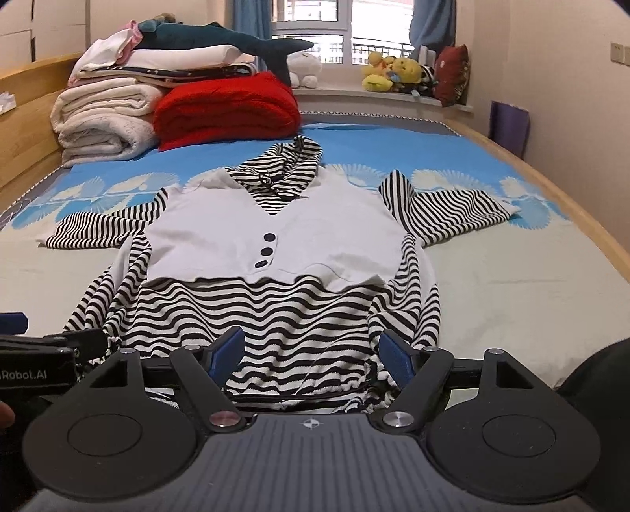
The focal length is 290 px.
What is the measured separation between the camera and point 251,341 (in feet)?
1.034

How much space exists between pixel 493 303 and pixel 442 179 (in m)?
0.486

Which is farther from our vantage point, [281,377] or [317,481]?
[281,377]

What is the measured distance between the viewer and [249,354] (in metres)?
0.297

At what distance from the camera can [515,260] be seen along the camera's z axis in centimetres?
45.8

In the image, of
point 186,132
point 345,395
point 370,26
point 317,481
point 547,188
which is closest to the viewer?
point 317,481

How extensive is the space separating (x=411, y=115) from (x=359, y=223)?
1.212 metres

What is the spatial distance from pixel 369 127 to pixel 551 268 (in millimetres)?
964

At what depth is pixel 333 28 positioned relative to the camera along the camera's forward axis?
5.660ft

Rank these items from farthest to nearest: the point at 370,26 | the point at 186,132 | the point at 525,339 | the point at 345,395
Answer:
the point at 370,26
the point at 186,132
the point at 525,339
the point at 345,395

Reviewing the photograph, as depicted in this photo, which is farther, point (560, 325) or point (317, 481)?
point (560, 325)

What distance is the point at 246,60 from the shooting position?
976 millimetres

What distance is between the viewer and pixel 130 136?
35.36 inches

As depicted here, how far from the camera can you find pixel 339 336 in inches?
13.08

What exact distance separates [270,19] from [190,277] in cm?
208.8

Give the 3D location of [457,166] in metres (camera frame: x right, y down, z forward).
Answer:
(0.465, -0.321, 0.841)

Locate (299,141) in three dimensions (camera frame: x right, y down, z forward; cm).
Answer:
(-4.2, -34.1, 76.7)

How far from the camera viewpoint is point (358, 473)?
42mm

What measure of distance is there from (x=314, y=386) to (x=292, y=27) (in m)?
2.398

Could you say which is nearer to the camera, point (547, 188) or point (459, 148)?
point (547, 188)

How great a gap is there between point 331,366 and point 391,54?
2349 mm

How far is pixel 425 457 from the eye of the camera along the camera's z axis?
44 millimetres

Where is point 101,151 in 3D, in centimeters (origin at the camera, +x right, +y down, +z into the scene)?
(-90.3, -47.9, 93.6)
